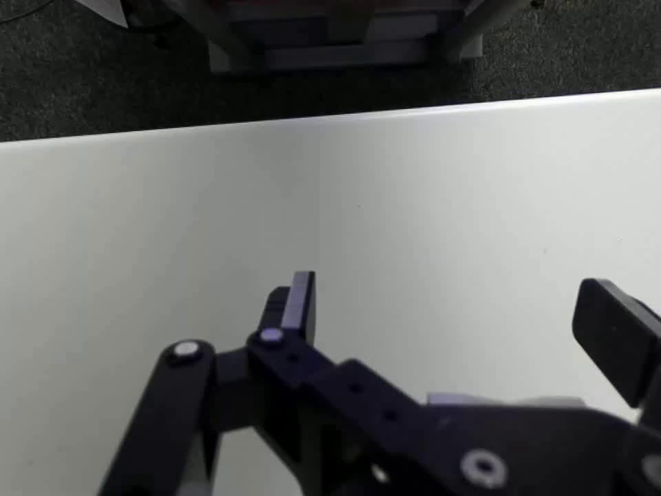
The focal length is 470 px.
What's the camera depth reading for the counter at (108, 228)?
Close to 0.275 meters.

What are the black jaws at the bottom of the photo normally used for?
Gripping and picking up objects

From the spot at pixel (212, 102), how far is the spot at pixel (323, 176)?
That's roughly 0.837 meters.

What's the straight distance from the spot at pixel (458, 221) over to the spot at pixel (118, 367)?
~0.225 meters

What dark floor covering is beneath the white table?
Carpet

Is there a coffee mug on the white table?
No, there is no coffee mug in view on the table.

How far is the spot at pixel (476, 125) away from the counter at (108, 228)?
Roughly 0.225 meters in a straight line.

